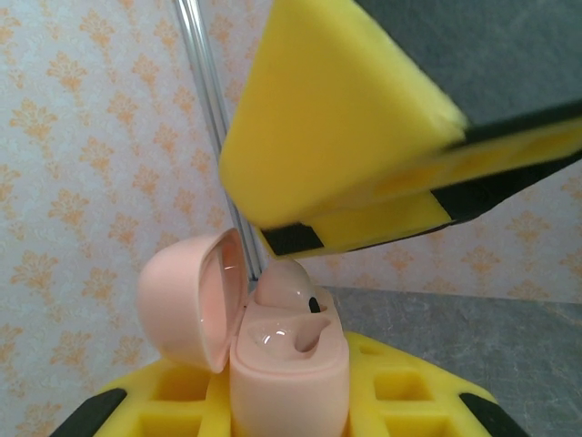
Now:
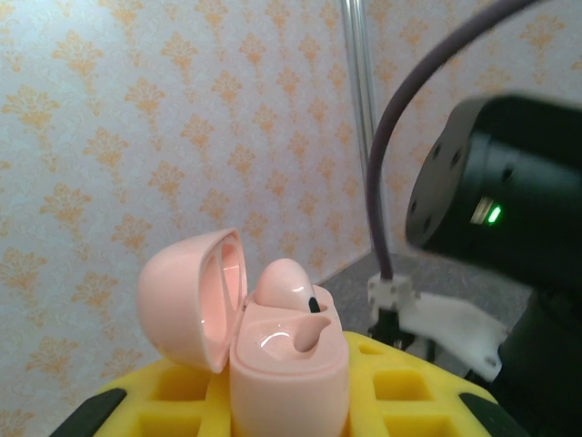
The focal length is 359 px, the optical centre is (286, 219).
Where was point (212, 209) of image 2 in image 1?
[31, 277]
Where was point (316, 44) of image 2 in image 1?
[153, 65]
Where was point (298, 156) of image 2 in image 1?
[148, 193]
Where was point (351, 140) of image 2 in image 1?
[210, 168]
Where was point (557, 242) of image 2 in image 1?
moved
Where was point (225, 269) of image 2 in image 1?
moved
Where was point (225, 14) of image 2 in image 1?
[18, 27]
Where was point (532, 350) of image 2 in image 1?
moved
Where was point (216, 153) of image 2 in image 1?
[29, 205]
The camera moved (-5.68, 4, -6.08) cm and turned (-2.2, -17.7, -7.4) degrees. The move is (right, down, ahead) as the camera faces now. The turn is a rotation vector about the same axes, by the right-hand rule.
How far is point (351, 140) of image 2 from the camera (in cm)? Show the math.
In image 1: (210, 168)
Lens distortion: small
Corrected for the turn = (210, 168) rotated by (2.2, 17.7, 7.4) degrees = (330, 152)
Parallax in x = 330 − 351 = -21 px
Pixels from centre = 330 − 286 = 44 px
Depth = (focal length × move right − pixels from centre × move ahead) ÷ parallax = (359 × (-5.68) − 44 × (-6.08)) ÷ (-21) = (-2039.12 − (-267.52)) ÷ (-21) = -1771.6 ÷ (-21) = 84.4 cm
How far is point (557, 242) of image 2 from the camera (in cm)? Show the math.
In image 1: it moved, so can't triangulate
Depth ≈ 12.1 cm
